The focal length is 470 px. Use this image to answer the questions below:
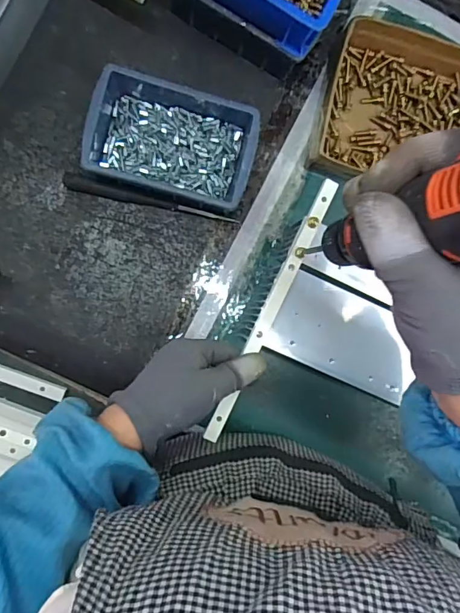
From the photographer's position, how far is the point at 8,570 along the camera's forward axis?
0.283 meters

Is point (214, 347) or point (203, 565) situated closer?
point (203, 565)

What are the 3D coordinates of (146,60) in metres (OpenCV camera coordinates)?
(-0.083, -0.243, 0.461)

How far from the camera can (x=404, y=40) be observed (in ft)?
1.517

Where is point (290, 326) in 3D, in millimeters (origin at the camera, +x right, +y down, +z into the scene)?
(54, 18, 418)

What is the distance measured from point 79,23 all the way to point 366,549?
19.68 inches

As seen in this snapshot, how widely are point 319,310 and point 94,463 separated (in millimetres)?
229

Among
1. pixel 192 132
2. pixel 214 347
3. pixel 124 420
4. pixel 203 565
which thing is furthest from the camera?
pixel 192 132

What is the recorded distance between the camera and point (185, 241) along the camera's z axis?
1.524 feet

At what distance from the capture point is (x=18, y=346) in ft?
1.483

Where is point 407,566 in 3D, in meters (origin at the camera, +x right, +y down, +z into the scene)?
(0.089, 0.131, 0.235)

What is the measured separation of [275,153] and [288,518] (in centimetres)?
34.3

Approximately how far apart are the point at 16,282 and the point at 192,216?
18.0cm

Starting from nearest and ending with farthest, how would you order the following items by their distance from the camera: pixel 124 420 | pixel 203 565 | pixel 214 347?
pixel 203 565 < pixel 124 420 < pixel 214 347

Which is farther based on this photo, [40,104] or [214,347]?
[40,104]

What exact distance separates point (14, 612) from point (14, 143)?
0.384 meters

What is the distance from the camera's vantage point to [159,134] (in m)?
0.446

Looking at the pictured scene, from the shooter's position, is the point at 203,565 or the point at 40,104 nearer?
the point at 203,565

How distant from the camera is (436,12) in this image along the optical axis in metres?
0.492

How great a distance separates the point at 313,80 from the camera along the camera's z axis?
478 millimetres

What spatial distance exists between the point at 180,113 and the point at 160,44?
3.32 inches

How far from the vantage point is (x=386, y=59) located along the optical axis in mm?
469

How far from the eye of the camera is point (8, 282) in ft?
1.457
